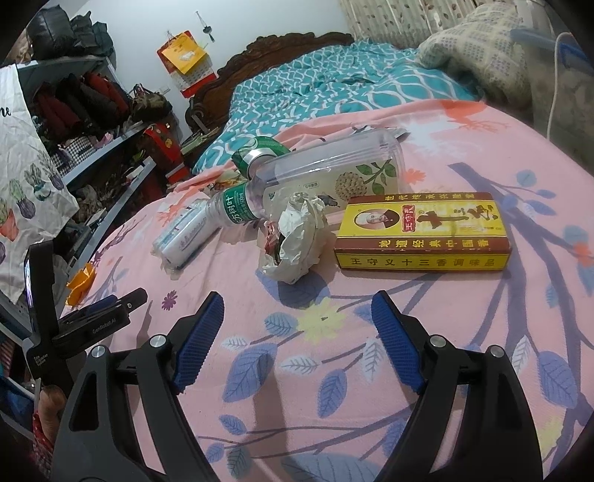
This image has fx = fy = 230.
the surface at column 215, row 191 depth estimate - 0.32 m
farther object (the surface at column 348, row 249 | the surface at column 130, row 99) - the surface at column 130, row 99
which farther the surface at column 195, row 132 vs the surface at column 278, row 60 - the surface at column 195, row 132
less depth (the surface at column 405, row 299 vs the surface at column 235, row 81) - the surface at column 405, row 299
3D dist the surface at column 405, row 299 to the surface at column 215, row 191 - 0.29 m
